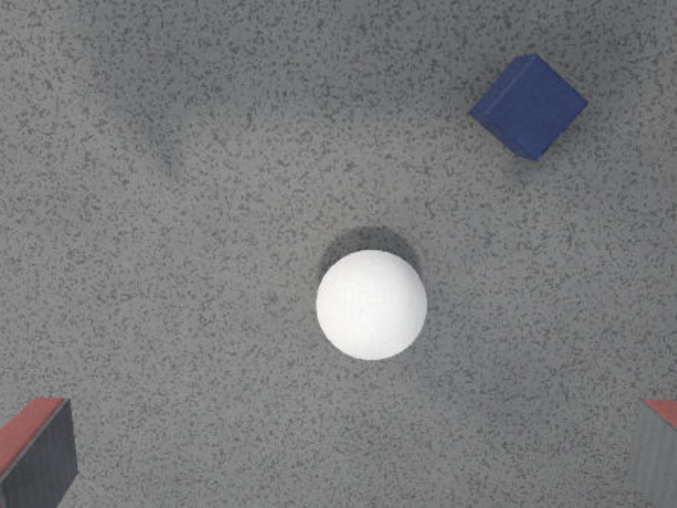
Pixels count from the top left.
Query: Ranking the ball @ (371,304) and pixel (418,351) by distance from the camera, which comes out farther?
a) the ball @ (371,304)
b) pixel (418,351)
Result: b) pixel (418,351)
Query: Work out how far the cube @ (528,107) is from the camera's viewpoint.
a) 25.9 inches
b) 44.7 inches
c) 8.6 inches
d) 15.0 inches
Result: c) 8.6 inches
Query: For the log: distance between the ball @ (371,304) and pixel (221,334)?
a) 1.5 inches
b) 0.3 inches
c) 3.1 inches
d) 0.7 inches
Result: c) 3.1 inches
Query: In terms of depth, which comes first from the camera: pixel (508,102) or pixel (528,418)?
a) pixel (508,102)
b) pixel (528,418)
Result: a) pixel (508,102)
Query: Give an estimate of the distance between pixel (508,102) and the cube @ (528,107).
Result: 0.3 inches
Query: Find the depth of pixel (552,177).
a) 3.4 inches
b) 5.8 inches
c) 9.9 inches
Result: c) 9.9 inches
Query: Less than 5 inches between the lens and pixel (378,162)?
a) Yes
b) No
Result: b) No
